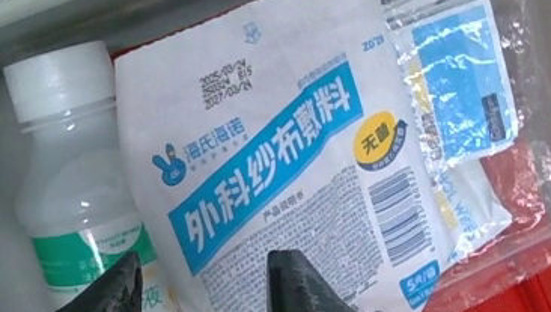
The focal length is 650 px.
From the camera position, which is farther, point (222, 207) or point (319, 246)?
point (319, 246)

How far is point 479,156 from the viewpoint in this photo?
0.21m

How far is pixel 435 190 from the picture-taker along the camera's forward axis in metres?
0.21

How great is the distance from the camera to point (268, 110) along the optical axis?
0.567 feet

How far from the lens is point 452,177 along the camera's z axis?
21.5 centimetres

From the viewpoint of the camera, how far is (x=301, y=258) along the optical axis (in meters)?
0.14

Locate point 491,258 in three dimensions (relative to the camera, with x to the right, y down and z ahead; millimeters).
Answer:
(76, 36, 232)

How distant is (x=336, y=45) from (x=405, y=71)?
2.8 centimetres

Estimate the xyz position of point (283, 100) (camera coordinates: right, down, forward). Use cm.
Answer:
(0.2, -1.5, 17.6)

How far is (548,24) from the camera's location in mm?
219

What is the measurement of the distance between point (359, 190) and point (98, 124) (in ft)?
0.25

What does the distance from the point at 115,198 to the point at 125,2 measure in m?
0.06

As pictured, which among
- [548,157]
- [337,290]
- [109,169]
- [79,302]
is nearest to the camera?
[79,302]

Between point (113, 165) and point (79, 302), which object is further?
point (113, 165)

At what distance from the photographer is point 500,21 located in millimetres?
209

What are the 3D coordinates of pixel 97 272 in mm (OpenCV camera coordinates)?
(-46, 30, 164)

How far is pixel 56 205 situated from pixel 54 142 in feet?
0.05

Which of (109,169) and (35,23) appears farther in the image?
(109,169)

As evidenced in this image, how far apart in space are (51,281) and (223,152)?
58 millimetres

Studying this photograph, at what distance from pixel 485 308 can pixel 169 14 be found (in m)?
0.15

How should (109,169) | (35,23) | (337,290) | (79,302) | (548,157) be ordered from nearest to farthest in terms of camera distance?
(79,302) < (35,23) < (109,169) < (337,290) < (548,157)

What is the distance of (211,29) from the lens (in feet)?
0.53

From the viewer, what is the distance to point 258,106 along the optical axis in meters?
0.17
